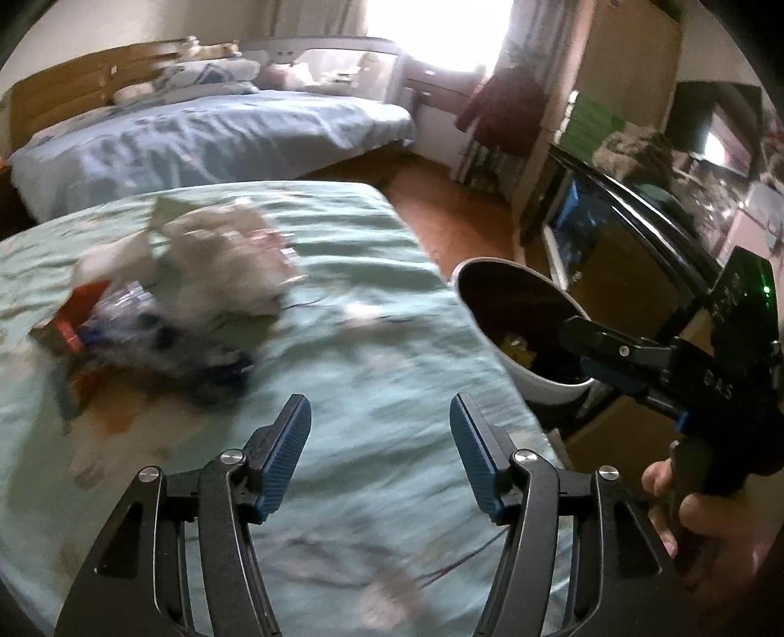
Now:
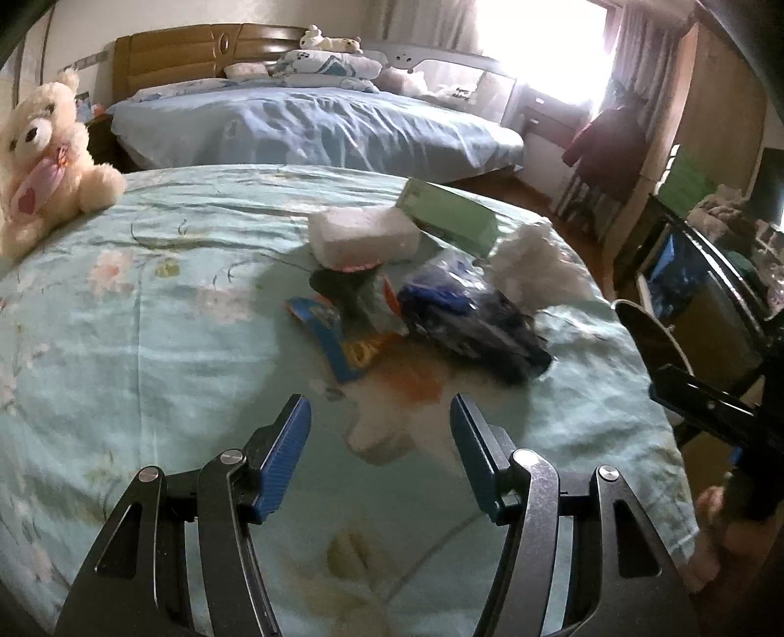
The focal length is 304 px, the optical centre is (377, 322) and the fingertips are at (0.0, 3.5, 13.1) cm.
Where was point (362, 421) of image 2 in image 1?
[78, 452]
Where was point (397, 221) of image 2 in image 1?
[134, 250]
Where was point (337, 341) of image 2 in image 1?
[63, 383]
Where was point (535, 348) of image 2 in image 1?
[203, 366]
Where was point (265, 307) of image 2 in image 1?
[41, 360]
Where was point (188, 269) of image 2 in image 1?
[8, 337]
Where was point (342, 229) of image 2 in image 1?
[84, 273]
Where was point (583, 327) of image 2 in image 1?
[364, 311]
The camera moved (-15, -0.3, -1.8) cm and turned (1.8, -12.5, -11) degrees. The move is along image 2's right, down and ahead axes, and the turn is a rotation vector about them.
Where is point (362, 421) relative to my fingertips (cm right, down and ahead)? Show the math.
Match in image 1: (78, 452)
Lens distortion: too large to triangulate
Depth by eye ≈ 14.4 cm
Right of the camera ≈ -0.7 cm
Down from the camera ≈ 4.9 cm
Offset = (right, down, depth) - fingertips = (-0.7, 4.9, 14.4) - (0.0, 3.5, 13.1) = (-0.7, 1.4, 1.3) cm
Between the fingers? maybe
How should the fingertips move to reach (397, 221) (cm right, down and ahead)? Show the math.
Match in image 1: (134, 250)
Lens distortion: too large to triangulate
Depth by eye ≈ 23.3 cm
Right of the camera ≈ 1.6 cm
Down from the camera ≈ -8.1 cm
Offset = (right, down, depth) - fingertips = (1.6, -8.1, 23.3) - (0.0, 3.5, 13.1) = (1.6, -11.6, 10.2) cm
Between the fingers? no
